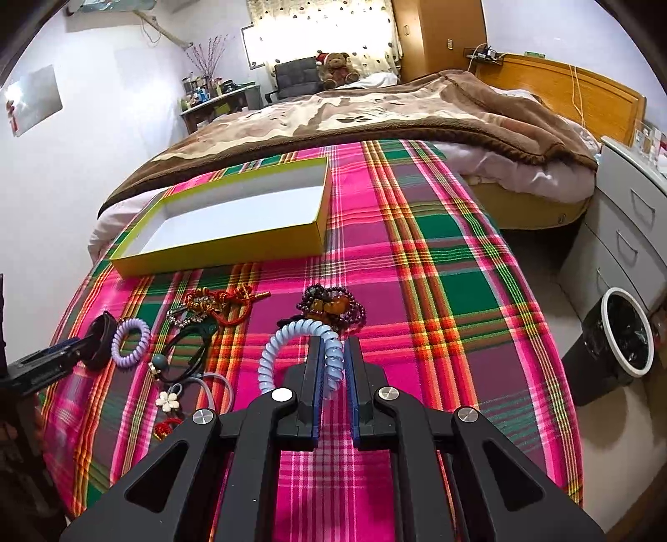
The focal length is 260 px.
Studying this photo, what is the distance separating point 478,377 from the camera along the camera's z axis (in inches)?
4.88

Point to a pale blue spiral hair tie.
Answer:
[288,346]

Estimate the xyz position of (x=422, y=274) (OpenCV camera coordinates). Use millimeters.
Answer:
(68, -4, 185)

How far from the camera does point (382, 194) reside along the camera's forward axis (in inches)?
10.59

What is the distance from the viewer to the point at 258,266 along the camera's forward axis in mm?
222

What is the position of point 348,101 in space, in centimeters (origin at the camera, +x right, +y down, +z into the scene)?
(9.3, -96.3, 114.1)

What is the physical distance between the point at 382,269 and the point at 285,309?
79 mm

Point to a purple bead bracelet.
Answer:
(334, 308)

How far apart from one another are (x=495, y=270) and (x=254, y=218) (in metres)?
0.251

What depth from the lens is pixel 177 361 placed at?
0.541ft

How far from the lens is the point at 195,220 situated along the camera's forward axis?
1.032ft

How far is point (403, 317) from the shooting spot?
6.43 inches

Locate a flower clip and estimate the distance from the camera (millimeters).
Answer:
[169, 400], 130 millimeters

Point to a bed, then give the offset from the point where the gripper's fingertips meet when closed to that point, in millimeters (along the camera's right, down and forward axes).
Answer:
[375, 112], offset (179, -715, 742)

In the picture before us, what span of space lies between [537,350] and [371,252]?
14.9 centimetres

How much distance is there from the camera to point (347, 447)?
113 mm

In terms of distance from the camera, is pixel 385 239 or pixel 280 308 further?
pixel 385 239

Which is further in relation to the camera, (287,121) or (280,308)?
(287,121)

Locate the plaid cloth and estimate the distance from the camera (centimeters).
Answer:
[438, 292], 17.2 centimeters

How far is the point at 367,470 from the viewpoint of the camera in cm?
10.3

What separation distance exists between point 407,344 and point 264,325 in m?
0.098

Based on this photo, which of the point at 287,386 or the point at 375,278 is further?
the point at 375,278

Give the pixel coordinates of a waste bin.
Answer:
[617,338]
